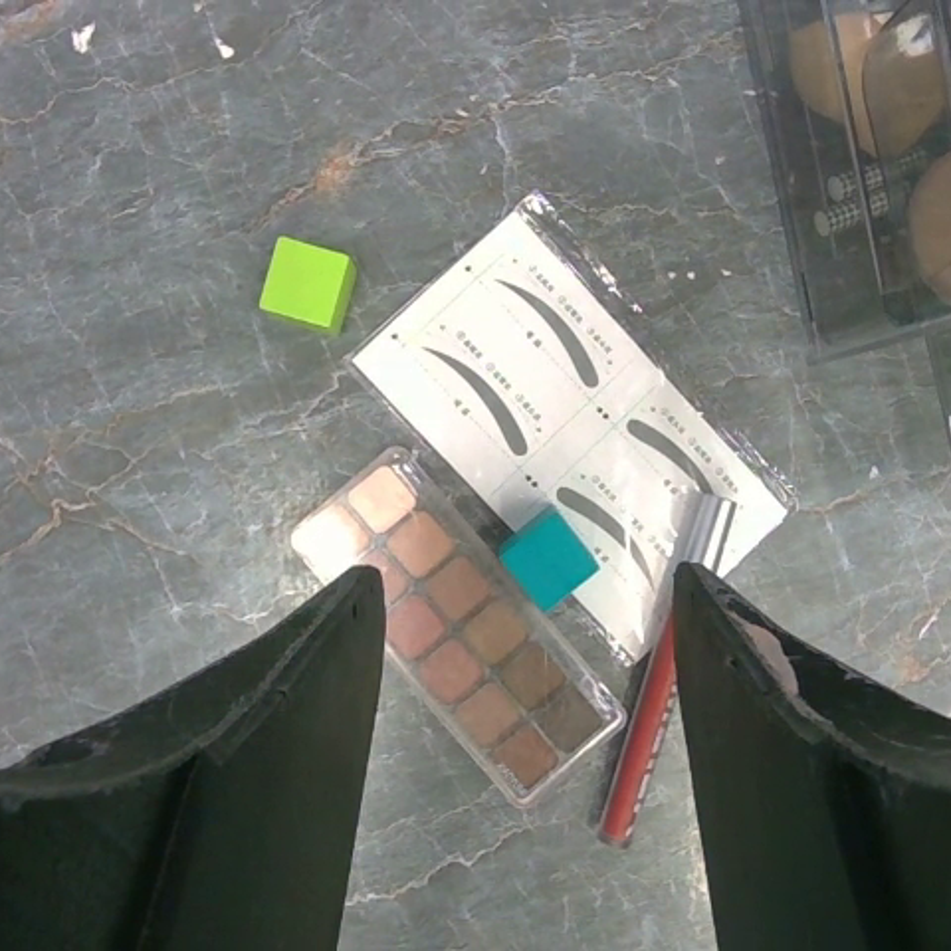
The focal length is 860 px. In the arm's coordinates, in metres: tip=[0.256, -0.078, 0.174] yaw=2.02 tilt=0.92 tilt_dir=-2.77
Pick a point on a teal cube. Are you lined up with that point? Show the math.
Teal cube: pixel (543, 553)
Going straight down, the gripper lands at: (485, 545)
Gap right in the image ≈ 0.019 m
Gap up in the image ≈ -0.002 m
Image right, in the arm's axes = (cos(yaw), sin(yaw)) = (cos(2.02), sin(2.02)) = (-0.434, 0.901)
Image up, in the arm's axes = (-sin(yaw), cos(yaw)) = (-0.901, -0.434)
Move = gap right · image right + gap up · image up = 0.019 · (-0.434, 0.901) + (-0.002) · (-0.901, -0.434) = (-0.006, 0.018) m
Goal = tip + move = (0.256, -0.078) + (-0.006, 0.018) = (0.250, -0.060) m
Length of the move = √((-0.006)² + 0.018²) = 0.019 m
Lined up (within 0.02 m)? 0.019 < 0.02, so yes
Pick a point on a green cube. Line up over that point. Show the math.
Green cube: pixel (310, 272)
Going straight down, the gripper lands at: (485, 545)
Gap right in the image ≈ -0.059 m
Gap up in the image ≈ 0.090 m
Image right, in the arm's axes = (cos(yaw), sin(yaw)) = (cos(2.02), sin(2.02)) = (-0.434, 0.901)
Image up, in the arm's axes = (-sin(yaw), cos(yaw)) = (-0.901, -0.434)
Move = gap right · image right + gap up · image up = -0.059 · (-0.434, 0.901) + 0.090 · (-0.901, -0.434) = (-0.055, -0.092) m
Goal = tip + move = (0.256, -0.078) + (-0.055, -0.092) = (0.201, -0.170) m
Length of the move = √((-0.055)² + (-0.092)²) = 0.107 m
Lined up to begin with (within 0.02 m)? 0.107 ≥ 0.02, so no
